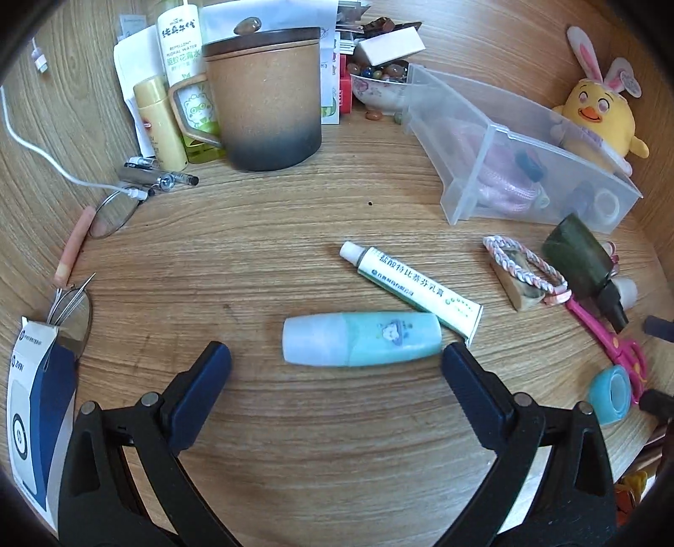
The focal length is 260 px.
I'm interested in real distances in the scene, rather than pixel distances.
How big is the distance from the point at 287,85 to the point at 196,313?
0.156m

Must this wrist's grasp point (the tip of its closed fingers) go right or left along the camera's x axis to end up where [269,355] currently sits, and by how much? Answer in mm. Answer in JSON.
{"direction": "left", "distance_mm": 32}

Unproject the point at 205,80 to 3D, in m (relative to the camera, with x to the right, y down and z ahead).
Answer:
(-0.100, -0.146, 0.137)

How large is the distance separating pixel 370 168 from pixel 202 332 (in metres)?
0.174

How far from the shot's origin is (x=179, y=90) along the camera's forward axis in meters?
0.141

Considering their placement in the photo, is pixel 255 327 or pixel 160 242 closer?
pixel 255 327

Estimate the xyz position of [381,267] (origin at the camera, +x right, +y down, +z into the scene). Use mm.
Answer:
(22, -2, 128)

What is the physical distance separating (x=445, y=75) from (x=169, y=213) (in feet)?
0.969

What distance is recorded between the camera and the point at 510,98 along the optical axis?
0.654ft

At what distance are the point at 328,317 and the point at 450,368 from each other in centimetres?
5.9

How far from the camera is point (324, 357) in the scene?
0.104 m

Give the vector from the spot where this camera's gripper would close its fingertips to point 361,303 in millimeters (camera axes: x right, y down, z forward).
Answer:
(13, -19, 1)

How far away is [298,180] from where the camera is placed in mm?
190

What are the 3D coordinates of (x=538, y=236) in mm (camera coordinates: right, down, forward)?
(166, -29, 164)

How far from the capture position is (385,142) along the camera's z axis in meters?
0.231

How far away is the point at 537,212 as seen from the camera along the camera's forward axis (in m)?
0.160

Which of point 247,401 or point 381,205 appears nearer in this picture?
point 247,401

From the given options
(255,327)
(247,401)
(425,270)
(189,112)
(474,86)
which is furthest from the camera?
(474,86)

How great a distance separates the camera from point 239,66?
4.60 inches

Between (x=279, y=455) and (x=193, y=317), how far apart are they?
0.277 feet

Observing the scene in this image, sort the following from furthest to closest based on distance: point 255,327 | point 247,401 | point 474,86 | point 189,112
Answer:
point 474,86 > point 189,112 > point 255,327 > point 247,401

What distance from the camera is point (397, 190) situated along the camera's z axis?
0.185m

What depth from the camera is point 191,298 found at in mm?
131

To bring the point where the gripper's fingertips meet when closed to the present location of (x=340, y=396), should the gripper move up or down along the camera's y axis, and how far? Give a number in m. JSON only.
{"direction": "down", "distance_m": 0.020}

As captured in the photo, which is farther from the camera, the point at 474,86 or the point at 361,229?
the point at 474,86

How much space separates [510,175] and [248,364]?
18.7cm

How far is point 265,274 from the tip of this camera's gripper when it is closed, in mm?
53
